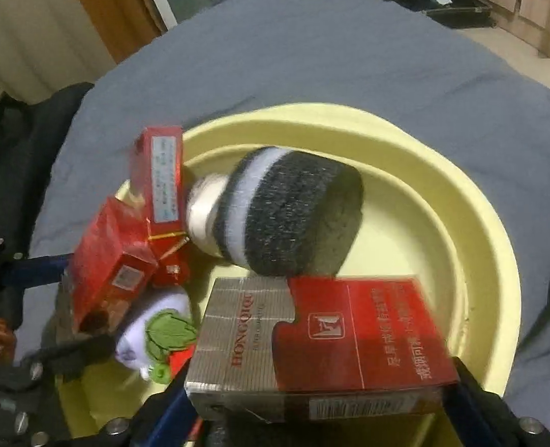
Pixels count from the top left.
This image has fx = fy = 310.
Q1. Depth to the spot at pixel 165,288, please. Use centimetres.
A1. 18 centimetres or so.

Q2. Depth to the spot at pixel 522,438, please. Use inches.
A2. About 2 inches.

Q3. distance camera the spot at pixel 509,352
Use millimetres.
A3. The camera is 102 millimetres from the spot at pixel 509,352.

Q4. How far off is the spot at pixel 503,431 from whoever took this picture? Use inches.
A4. About 2 inches from the camera.

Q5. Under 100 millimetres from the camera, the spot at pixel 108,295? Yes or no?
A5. No.

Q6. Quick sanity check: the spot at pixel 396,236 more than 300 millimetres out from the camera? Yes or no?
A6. No.

